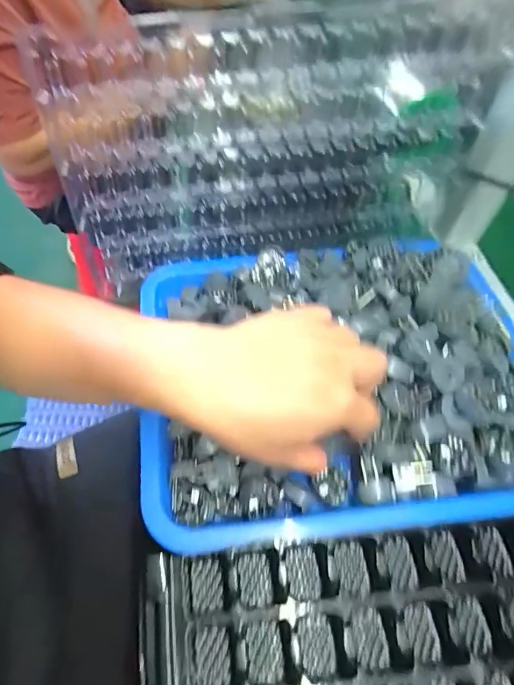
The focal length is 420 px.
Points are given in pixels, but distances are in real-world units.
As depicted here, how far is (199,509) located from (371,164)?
1.113 ft

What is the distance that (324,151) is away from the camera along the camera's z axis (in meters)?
0.37

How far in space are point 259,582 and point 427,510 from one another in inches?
4.86

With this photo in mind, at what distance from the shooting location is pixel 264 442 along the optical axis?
0.26 m

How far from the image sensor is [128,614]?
0.38 metres

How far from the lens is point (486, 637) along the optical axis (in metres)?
0.29

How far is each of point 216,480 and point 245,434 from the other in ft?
0.22

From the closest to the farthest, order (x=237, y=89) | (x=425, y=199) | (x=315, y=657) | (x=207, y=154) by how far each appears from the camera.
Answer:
1. (x=315, y=657)
2. (x=237, y=89)
3. (x=207, y=154)
4. (x=425, y=199)

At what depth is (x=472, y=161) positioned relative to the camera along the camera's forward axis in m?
0.42

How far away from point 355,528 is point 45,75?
0.39 metres

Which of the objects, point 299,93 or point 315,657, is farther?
point 299,93

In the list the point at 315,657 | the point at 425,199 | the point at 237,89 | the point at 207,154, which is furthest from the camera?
the point at 425,199

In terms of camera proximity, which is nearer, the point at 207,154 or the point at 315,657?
the point at 315,657

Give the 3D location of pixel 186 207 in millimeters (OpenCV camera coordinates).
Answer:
(-69, -130, 388)

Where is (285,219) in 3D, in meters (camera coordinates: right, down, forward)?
(0.027, -0.129, 0.433)

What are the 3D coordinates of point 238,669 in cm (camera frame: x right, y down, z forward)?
(-1.3, 18.7, 24.9)

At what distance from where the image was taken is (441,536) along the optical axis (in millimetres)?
320

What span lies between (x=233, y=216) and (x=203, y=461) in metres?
0.23

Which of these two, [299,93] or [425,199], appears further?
[425,199]

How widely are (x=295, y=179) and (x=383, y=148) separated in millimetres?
88

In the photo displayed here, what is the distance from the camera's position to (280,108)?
13.59 inches

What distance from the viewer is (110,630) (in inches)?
14.64

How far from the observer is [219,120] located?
335 millimetres
